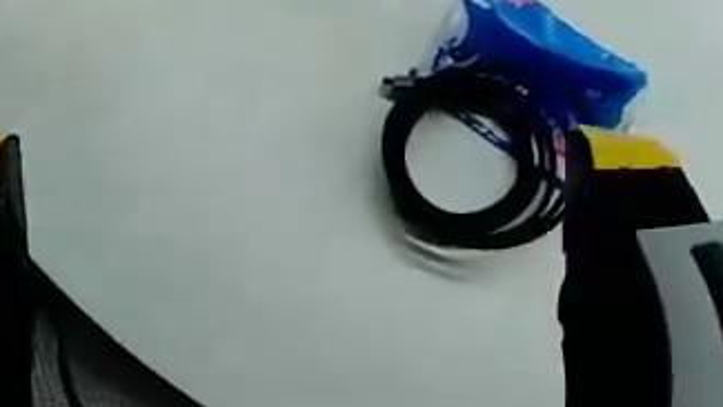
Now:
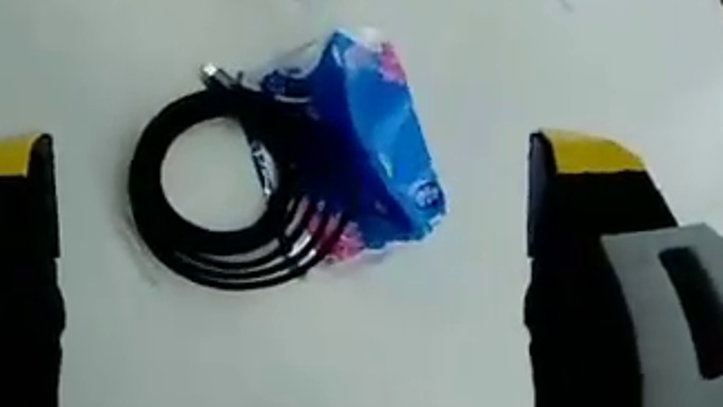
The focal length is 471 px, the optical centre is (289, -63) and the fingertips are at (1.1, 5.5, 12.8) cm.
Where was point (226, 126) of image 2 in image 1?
[432, 120]
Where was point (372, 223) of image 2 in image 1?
[599, 109]
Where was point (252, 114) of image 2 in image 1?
[446, 97]
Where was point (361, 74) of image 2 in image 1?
[502, 6]
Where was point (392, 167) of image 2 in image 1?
[580, 55]
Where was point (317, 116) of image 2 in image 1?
[493, 62]
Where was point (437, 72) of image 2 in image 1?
out of view
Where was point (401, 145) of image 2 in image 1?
[567, 42]
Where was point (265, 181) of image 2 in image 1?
[496, 140]
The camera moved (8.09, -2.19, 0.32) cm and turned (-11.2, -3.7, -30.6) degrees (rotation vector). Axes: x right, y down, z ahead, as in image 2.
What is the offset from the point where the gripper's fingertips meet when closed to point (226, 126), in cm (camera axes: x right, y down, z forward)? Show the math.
Match in image 1: (432, 120)
Lens distortion: large, but it has little effect on this depth
Corrected for the turn = (432, 120) rotated by (11.2, 3.7, 30.6) degrees = (369, 77)
Shift in x = 369 - 226 = 143 px
Pixels from centre = 369 - 289 = 80 px
Depth = (focal length * move right - pixels from centre * move ahead) / shift = (471 * 8.09 - 80 * 0.32) / 143 = (3810.39 - 25.6) / 143 = 3784.79 / 143 = 26.5 cm
Right of the camera ≈ -3.8 cm
Down from the camera ≈ 11.3 cm
From the fingertips = (right, down, depth) - fingertips = (-3.8, 11.3, 26.5) - (1.1, 5.5, 12.8) = (-4.9, 5.8, 13.7) cm
Between the fingers? no
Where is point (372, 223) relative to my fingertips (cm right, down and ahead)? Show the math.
Match in image 1: (599, 109)
Lens distortion: too large to triangulate
Estimated depth ≈ 22.1 cm
Right of the camera ≈ 4.6 cm
Down from the camera ≈ 15.7 cm
From the fingertips = (right, down, depth) - fingertips = (4.6, 15.7, 22.1) - (1.1, 5.5, 12.8) = (3.5, 10.2, 9.3) cm
Between the fingers? no
